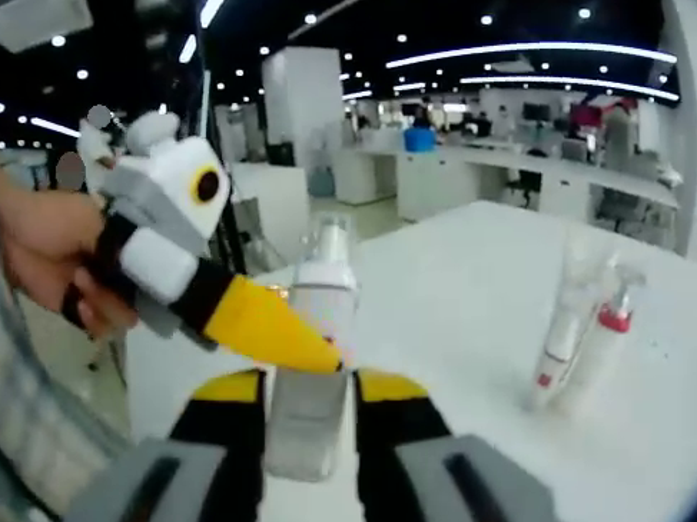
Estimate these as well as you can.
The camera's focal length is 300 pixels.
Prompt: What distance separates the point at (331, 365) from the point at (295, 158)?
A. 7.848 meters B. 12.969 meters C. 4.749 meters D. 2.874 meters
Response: C

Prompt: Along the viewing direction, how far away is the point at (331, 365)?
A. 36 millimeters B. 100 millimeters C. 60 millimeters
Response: B

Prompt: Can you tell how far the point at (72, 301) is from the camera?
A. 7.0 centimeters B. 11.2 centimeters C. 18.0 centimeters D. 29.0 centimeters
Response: B

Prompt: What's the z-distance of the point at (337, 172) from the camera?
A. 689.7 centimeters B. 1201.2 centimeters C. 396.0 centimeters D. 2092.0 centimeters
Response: C

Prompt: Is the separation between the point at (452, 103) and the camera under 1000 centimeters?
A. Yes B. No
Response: A

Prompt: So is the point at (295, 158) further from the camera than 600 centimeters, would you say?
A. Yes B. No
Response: B

